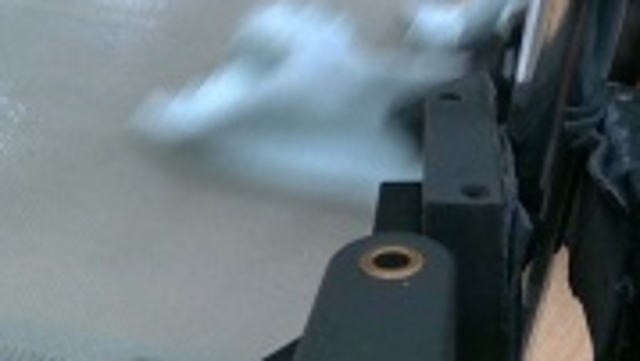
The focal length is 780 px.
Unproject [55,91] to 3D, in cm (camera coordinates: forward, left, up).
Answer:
(27.0, 8.4, 3.0)

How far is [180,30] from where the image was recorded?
301 millimetres

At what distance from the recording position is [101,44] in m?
0.292

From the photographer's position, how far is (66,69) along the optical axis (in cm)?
28.0

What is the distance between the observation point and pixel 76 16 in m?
0.307

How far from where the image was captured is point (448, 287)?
0.070 metres

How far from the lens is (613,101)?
0.095 metres

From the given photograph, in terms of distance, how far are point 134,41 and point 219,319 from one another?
13.4 centimetres

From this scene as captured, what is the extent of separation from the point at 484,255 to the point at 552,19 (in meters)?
0.029

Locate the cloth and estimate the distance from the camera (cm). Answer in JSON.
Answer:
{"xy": [287, 87], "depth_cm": 25.1}

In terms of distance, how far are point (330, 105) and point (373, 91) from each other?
0.56 inches

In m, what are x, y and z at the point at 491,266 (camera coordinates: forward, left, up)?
(0.078, -0.018, -0.009)

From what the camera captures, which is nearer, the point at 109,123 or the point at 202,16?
the point at 109,123

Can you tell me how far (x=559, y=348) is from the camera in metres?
0.191

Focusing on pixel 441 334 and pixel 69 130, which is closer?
pixel 441 334

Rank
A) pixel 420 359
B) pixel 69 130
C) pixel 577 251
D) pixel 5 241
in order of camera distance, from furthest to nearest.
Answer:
pixel 69 130 > pixel 5 241 > pixel 577 251 > pixel 420 359

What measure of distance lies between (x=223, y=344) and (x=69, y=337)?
35mm

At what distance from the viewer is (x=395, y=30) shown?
1.005 ft
